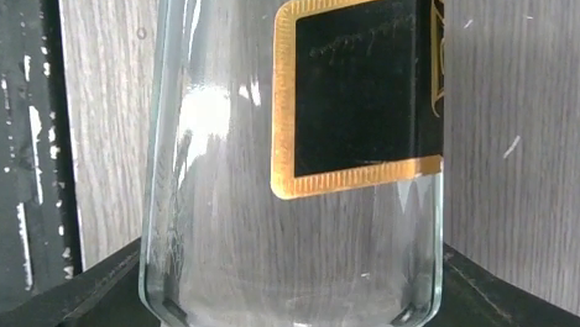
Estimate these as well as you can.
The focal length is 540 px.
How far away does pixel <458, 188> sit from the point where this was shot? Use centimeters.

20.6

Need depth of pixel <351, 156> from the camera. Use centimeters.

11.0

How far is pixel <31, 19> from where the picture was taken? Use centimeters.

21.6

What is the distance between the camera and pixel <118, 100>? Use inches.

8.6

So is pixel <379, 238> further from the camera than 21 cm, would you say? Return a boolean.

false

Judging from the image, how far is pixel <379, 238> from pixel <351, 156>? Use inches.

0.7

